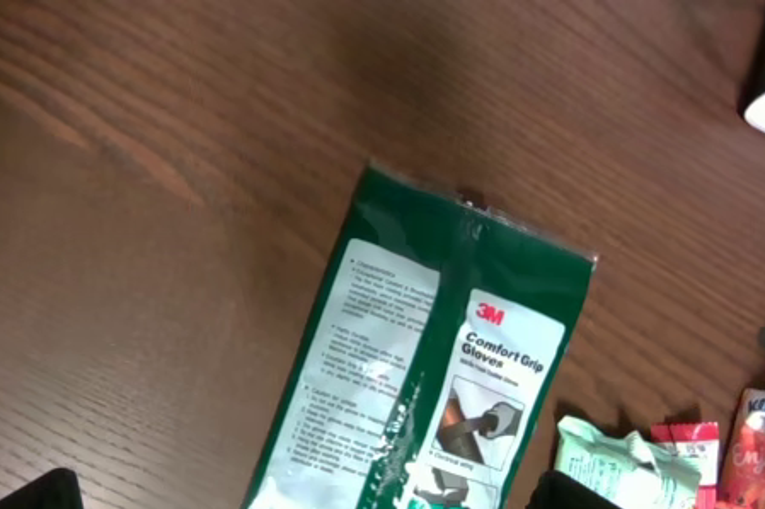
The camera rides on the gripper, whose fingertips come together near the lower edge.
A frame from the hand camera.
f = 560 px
the red sachet seen at (689, 440) ahead of fingertips along the gripper's pointing direction	174 millimetres
L/R of the packet seen at (450, 300) w.r.t. gripper	Right
the red sachet seen at (689, 440) left or right of hand	Right
